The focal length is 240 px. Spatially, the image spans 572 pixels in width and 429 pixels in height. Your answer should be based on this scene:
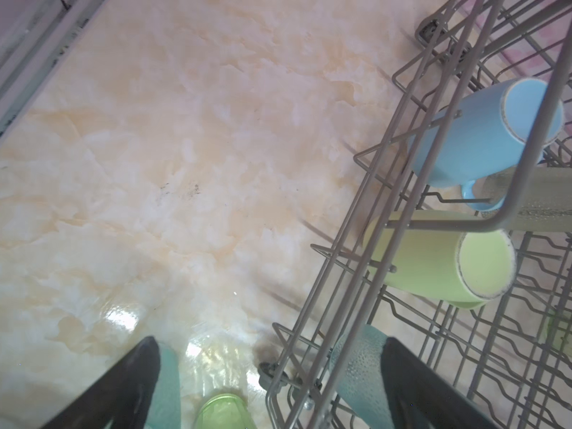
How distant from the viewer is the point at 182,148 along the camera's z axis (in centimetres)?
25.6

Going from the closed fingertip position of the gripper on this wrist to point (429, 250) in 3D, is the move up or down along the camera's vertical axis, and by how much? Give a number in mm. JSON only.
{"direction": "up", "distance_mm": 24}

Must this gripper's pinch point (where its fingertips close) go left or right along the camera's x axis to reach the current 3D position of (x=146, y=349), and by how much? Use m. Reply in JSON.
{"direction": "left", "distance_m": 0.042}

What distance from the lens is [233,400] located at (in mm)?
262

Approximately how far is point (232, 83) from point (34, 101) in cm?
19.5

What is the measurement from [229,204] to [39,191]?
0.183m

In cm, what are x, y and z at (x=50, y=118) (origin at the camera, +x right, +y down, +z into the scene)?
(-23.1, -8.8, 21.6)

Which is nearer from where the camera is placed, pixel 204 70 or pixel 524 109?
pixel 524 109

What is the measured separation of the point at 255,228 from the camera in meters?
0.282

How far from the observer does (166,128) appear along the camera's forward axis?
0.822 ft

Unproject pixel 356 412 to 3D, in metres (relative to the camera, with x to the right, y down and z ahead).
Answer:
(0.067, 0.178, 0.236)

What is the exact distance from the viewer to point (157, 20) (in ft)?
0.815

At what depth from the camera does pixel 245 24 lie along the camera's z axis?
0.279m

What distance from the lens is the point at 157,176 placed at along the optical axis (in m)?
0.248

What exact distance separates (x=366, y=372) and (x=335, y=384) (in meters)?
0.109

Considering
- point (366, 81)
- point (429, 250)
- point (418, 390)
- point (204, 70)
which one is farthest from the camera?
point (366, 81)

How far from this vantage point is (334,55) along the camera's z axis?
317 millimetres

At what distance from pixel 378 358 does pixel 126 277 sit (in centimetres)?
26.0

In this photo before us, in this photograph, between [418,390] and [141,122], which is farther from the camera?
[141,122]

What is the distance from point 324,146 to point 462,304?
0.208 metres

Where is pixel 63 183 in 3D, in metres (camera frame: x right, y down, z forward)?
(-0.220, -0.028, 0.219)

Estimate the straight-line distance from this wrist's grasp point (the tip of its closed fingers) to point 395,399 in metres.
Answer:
0.048

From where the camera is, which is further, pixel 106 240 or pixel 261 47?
pixel 261 47

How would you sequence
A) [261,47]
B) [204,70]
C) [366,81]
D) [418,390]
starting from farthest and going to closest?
[366,81] > [261,47] > [204,70] > [418,390]

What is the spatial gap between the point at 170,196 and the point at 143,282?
9.0 cm

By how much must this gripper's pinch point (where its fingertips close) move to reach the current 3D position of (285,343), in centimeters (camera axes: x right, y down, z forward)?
(0.6, 9.4, 19.6)

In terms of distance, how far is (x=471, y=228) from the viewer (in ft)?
0.397
